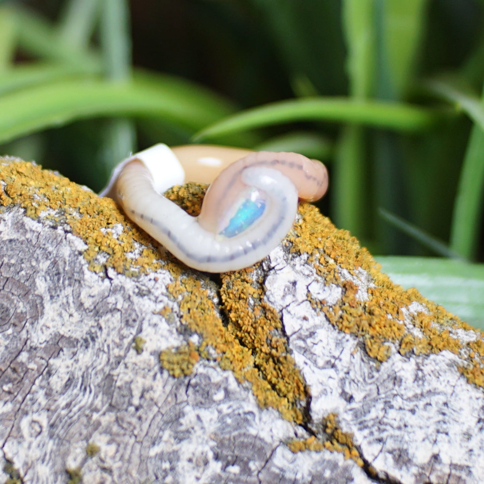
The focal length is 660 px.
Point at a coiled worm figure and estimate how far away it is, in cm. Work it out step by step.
Location: (225, 206)
Edge pixels: (101, 194), (320, 196)
Size in pixels = sqrt((320 - 101)**2 + (196 - 194)**2) = 219 px
Real size ~ 2.3 cm
Depth = focal length * real size / size in pixels = 660 * 2.3 / 219 = 6.9 cm
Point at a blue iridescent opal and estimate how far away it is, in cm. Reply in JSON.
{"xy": [244, 217], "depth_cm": 6.9}
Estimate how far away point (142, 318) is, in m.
0.068
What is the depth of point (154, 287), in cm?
6.9
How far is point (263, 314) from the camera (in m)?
0.069
